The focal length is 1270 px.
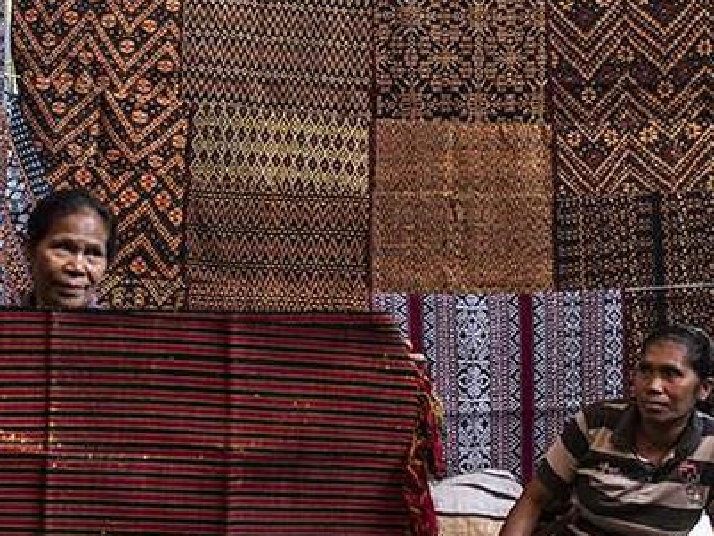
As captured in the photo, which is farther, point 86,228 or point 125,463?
point 86,228

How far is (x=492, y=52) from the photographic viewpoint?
5.43 metres

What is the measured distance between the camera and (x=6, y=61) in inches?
206

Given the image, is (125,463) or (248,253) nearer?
(125,463)

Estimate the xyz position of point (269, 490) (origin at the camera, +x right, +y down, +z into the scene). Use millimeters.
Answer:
(-181, 463, 2628)

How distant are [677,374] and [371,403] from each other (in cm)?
116

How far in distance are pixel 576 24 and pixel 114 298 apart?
225cm

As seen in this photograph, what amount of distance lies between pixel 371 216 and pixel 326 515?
294 cm

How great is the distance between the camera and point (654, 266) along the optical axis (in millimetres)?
5289

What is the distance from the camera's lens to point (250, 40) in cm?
544

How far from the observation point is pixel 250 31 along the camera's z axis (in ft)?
17.8

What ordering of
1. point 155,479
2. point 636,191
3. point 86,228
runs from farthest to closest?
point 636,191 → point 86,228 → point 155,479

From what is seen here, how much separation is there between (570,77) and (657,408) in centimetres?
228

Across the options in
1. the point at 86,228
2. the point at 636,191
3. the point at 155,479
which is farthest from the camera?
the point at 636,191

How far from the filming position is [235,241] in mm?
5393

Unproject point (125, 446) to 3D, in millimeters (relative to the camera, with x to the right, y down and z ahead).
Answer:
(-480, 369, 2628)

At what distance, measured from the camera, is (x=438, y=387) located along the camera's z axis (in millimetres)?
5349

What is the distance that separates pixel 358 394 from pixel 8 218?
109 inches

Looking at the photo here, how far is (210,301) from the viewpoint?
5366mm

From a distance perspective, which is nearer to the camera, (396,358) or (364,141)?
(396,358)

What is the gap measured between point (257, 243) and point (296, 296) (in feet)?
0.92

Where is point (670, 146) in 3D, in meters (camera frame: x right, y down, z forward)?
(1.31, -0.51, 5.30)

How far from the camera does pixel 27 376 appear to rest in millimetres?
2633
